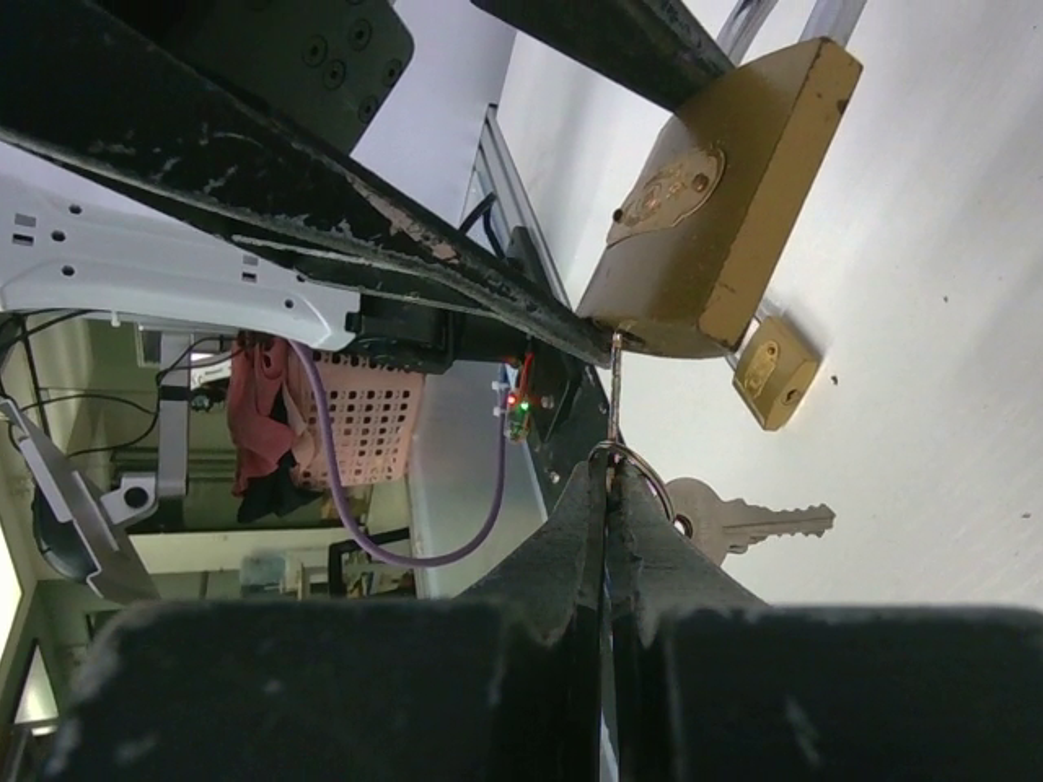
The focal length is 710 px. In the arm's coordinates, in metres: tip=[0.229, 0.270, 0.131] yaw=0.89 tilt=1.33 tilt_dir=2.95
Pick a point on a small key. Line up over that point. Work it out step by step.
Small key: pixel (722, 525)
Where the gripper would land: (989, 478)
Offset right in the picture ~ 0.015 m, after correcting for the viewing angle (in raw pixels, the point is left of the landing spot)
Offset up in the picture ~ -0.011 m
Picture right, in the arm's axes = (cos(yaw), sin(yaw)) = (cos(0.89), sin(0.89)) = (0.629, 0.777)
Picture up, in the arm's axes = (-sin(yaw), cos(yaw)) = (-0.777, 0.629)
Move = offset right * picture right + offset up * picture up = 0.015 * (0.629, 0.777) + (-0.011) * (-0.777, 0.629) = (0.018, 0.005) m
Goal = tip + move = (0.229, 0.270) + (0.018, 0.005) = (0.247, 0.275) m
Distance to move = sqrt(0.018**2 + 0.005**2) = 0.019 m
Lined up before moving (within 0.02 m)? 0.019 < 0.02, so yes
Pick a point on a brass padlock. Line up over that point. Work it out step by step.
Brass padlock: pixel (774, 373)
Where the gripper would land: (989, 478)
Offset right in the picture ~ -0.083 m
Offset up in the picture ~ 0.044 m
Picture right, in the arm's axes = (cos(yaw), sin(yaw)) = (cos(0.89), sin(0.89)) = (0.629, 0.777)
Picture up, in the arm's axes = (-sin(yaw), cos(yaw)) = (-0.777, 0.629)
Move = offset right * picture right + offset up * picture up = -0.083 * (0.629, 0.777) + 0.044 * (-0.777, 0.629) = (-0.086, -0.037) m
Goal = tip + move = (0.229, 0.270) + (-0.086, -0.037) = (0.143, 0.233) m
Distance to move = sqrt((-0.086)**2 + (-0.037)**2) = 0.094 m
Lined up before moving (within 0.02 m)? 0.094 >= 0.02, so no
